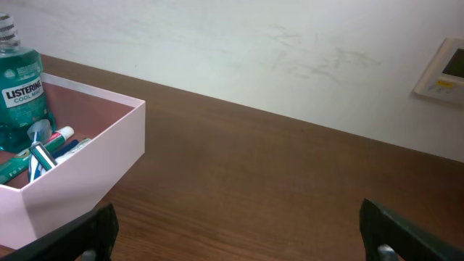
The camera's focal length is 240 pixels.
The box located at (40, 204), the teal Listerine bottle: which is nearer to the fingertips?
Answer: the box
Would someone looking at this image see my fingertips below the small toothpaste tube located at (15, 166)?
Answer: yes
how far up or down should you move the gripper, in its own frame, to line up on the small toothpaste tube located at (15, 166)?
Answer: down 3.6 inches
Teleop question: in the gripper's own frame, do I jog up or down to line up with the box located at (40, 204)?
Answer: down
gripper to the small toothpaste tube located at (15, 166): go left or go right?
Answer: left
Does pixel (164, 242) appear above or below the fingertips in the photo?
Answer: below
